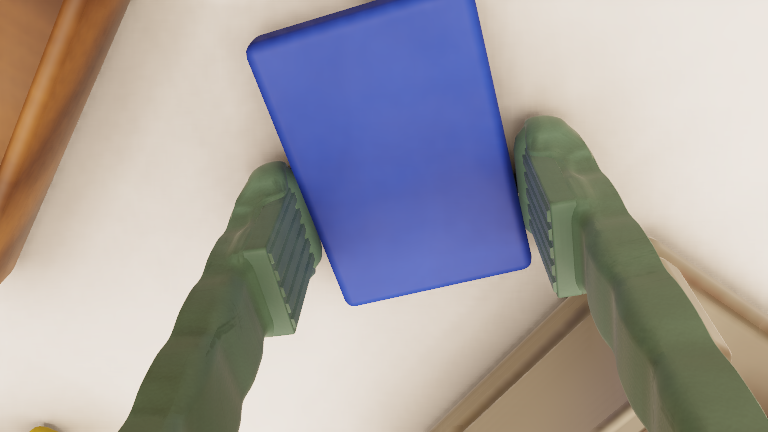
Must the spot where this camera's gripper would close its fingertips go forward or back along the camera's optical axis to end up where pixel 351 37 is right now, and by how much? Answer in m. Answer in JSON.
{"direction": "back", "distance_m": 0.029}

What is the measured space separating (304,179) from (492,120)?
5.0 centimetres

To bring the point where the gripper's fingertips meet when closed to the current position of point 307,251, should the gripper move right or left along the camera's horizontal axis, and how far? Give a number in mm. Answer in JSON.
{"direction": "left", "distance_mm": 29}

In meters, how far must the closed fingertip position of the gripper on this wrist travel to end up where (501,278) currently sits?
0.04

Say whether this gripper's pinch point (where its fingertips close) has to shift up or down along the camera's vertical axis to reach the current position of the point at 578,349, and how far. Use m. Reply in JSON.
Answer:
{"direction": "down", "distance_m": 0.041}

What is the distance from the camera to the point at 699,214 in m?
0.18

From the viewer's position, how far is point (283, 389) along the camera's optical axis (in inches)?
8.66

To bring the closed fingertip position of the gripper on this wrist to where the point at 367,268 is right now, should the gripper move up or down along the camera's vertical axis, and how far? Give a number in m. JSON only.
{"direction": "down", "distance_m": 0.020}

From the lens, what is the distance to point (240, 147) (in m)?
0.17

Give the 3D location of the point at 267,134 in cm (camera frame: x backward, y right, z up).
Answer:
(-17.3, -3.1, 2.2)

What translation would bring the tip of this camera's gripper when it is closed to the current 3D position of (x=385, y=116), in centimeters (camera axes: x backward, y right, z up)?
(2.0, -0.8, 1.9)

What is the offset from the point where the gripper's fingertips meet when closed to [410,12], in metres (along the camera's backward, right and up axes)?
(0.032, -0.002, 0.040)

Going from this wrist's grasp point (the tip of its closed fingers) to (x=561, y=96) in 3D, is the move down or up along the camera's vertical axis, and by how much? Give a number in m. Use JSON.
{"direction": "up", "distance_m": 0.025}

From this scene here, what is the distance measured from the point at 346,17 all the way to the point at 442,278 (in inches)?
2.96

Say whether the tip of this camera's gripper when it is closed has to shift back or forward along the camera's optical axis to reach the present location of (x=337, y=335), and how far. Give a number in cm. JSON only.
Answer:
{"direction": "forward", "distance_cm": 3.1}

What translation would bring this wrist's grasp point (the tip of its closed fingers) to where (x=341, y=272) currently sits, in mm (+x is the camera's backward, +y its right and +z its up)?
(-3, -20, -21)

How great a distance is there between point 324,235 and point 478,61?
6.1 centimetres

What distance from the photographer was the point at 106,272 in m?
0.20

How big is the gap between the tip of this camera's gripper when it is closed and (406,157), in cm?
1.8

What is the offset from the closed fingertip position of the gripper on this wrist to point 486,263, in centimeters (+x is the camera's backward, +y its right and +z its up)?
(0.0, 2.0, -1.8)
